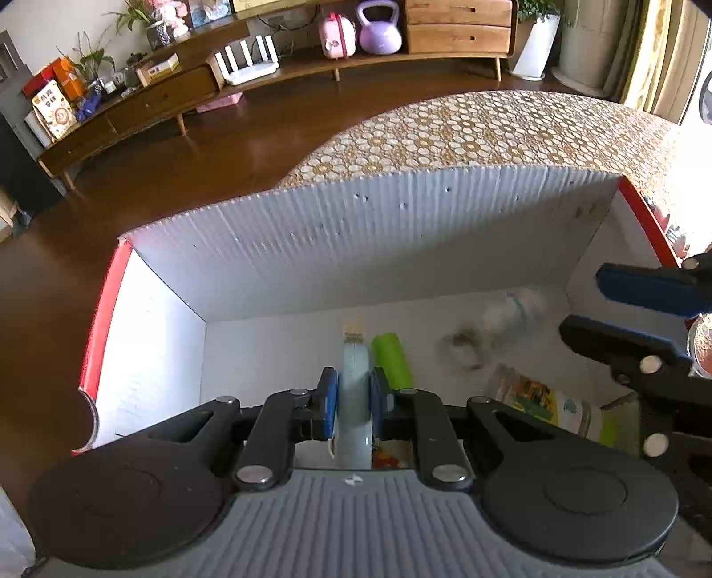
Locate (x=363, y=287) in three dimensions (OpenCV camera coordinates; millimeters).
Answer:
(6, -5, 208)

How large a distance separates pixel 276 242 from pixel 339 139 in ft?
0.713

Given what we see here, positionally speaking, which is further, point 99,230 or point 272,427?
point 99,230

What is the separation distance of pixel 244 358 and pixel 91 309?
1.173 m

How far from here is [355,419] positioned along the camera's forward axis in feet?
0.458

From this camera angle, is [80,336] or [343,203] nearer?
[343,203]

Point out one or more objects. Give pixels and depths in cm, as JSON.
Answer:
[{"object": "green cylinder", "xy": [392, 360], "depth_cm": 19.2}, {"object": "white box", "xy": [356, 240], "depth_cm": 17.2}, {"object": "tabletop", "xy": [490, 129], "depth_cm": 31.7}, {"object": "pale blue bottle", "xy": [355, 383], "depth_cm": 14.4}]

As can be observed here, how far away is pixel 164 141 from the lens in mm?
1378

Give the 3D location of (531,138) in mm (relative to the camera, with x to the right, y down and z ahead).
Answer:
(199, -176, 304)

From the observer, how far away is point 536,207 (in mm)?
151

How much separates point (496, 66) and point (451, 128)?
140.9cm

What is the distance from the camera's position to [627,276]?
0.109 meters

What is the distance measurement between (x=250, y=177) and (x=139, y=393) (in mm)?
1129

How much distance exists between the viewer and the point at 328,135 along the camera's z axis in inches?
46.48

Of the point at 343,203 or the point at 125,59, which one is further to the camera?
the point at 125,59

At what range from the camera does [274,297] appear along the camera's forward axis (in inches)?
8.34

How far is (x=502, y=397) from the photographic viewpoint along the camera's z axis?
0.482 feet

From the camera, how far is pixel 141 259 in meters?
0.163
